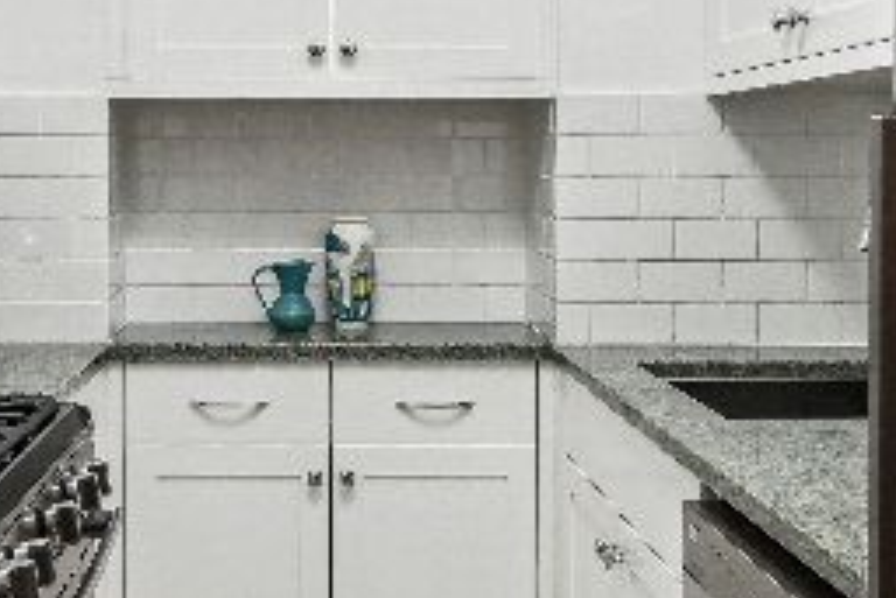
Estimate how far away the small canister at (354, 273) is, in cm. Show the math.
Edge pixels: (350, 219), (350, 340)
True size ~ 26.3 cm
Size in the image = 340 - 219 = 121 px
Focal length ~ 1810 px
Depth = focal length * true size / size in the image = 1810 * 26.3 / 121 = 393.4 cm
